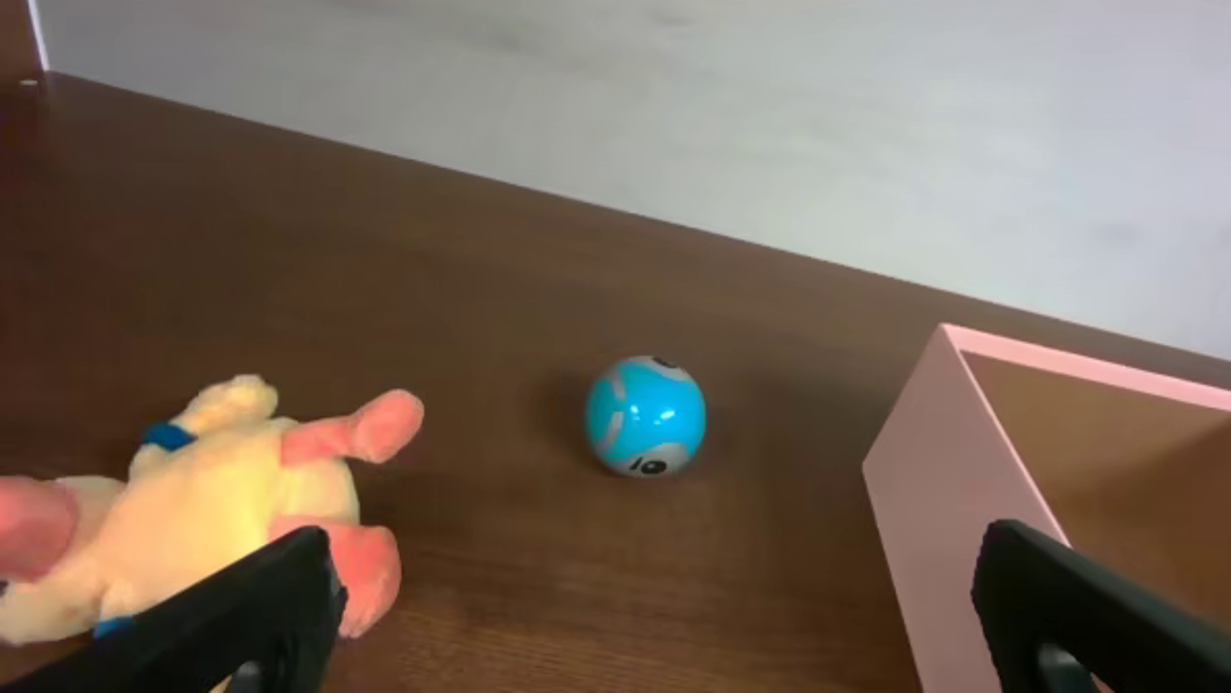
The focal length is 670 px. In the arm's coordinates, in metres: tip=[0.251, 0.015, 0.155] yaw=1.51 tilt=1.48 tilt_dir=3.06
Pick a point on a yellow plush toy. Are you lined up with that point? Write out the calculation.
Yellow plush toy: pixel (112, 540)
Spot straight below the gripper: below the picture
Offset right in the picture ≈ -0.151 m
Offset up in the picture ≈ 0.084 m
Picture right, in the arm's axes = (cos(yaw), sin(yaw)) = (cos(1.51), sin(1.51)) = (0.061, 0.998)
Picture up, in the arm's axes = (-sin(yaw), cos(yaw)) = (-0.998, 0.061)
Move = offset right × picture right + offset up × picture up = -0.151 × (0.061, 0.998) + 0.084 × (-0.998, 0.061) = (-0.093, -0.146) m
Target = tip + move = (0.251, 0.015) + (-0.093, -0.146) = (0.158, -0.131) m
Length of the move = √((-0.093)² + (-0.146)²) = 0.173 m
Lined up (within 0.02 m)? 0.173 ≥ 0.02, so no
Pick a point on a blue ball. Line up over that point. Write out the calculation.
Blue ball: pixel (646, 412)
Spot straight below the gripper: below the picture
Offset right in the picture ≈ 0.021 m
Offset up in the picture ≈ 0.180 m
Picture right, in the arm's axes = (cos(yaw), sin(yaw)) = (cos(1.51), sin(1.51)) = (0.061, 0.998)
Picture up, in the arm's axes = (-sin(yaw), cos(yaw)) = (-0.998, 0.061)
Move = offset right × picture right + offset up × picture up = 0.021 × (0.061, 0.998) + 0.180 × (-0.998, 0.061) = (-0.178, 0.032) m
Target = tip + move = (0.251, 0.015) + (-0.178, 0.032) = (0.073, 0.047) m
Length of the move = √((-0.178)² + 0.032²) = 0.181 m
Lined up to begin with (within 0.02 m)? 0.181 ≥ 0.02, so no
